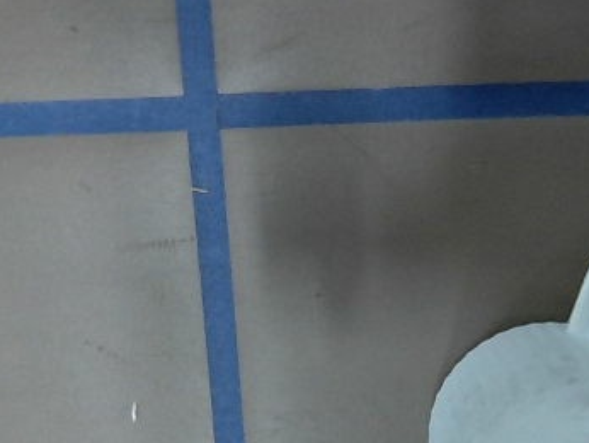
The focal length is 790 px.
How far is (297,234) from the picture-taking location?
0.806ft

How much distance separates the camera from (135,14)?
0.237m

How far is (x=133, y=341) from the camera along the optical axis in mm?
257

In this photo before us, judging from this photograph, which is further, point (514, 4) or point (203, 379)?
point (203, 379)

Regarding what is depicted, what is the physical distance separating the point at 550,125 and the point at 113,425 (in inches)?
6.67

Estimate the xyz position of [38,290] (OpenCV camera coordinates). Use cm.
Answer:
(-8.0, 2.2, 25.6)

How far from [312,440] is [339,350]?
0.033 m

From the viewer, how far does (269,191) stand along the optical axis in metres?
0.244

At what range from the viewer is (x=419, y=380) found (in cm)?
25.2

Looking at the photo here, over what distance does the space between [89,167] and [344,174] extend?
0.251 ft

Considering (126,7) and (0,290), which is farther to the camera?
(0,290)

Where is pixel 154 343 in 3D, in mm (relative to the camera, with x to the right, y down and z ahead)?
(-45, 39, 256)

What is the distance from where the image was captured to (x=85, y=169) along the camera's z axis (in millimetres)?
247

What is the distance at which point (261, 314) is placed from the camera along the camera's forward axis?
9.91 inches

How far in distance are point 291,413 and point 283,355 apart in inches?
0.81

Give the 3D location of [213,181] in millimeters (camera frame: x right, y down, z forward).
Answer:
(-24, -12, 244)

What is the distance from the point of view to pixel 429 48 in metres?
0.231

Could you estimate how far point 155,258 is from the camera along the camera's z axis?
0.822ft

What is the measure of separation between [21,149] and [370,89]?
0.346 ft

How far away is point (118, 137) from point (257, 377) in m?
0.086
